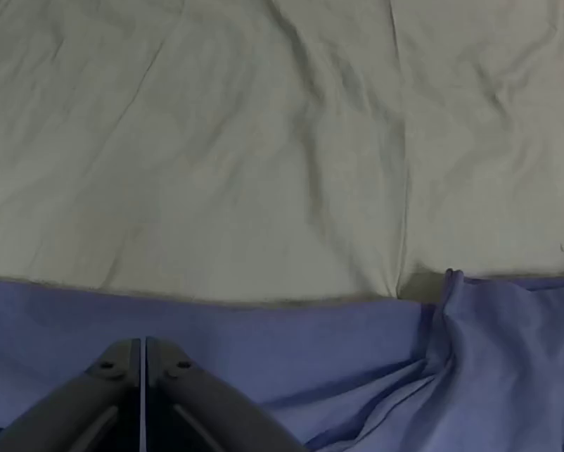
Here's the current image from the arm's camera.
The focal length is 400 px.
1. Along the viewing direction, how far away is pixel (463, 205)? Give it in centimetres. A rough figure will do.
Around 27 cm.
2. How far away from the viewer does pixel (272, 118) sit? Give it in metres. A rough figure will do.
Somewhere near 0.29 m.
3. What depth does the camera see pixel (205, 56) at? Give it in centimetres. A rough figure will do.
It's roughly 33 cm from the lens.
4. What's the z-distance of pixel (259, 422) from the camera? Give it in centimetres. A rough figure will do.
Estimated at 7 cm.
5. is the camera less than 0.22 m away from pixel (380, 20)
no
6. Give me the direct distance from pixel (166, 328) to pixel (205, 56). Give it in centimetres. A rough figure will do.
Best guess: 24 cm.
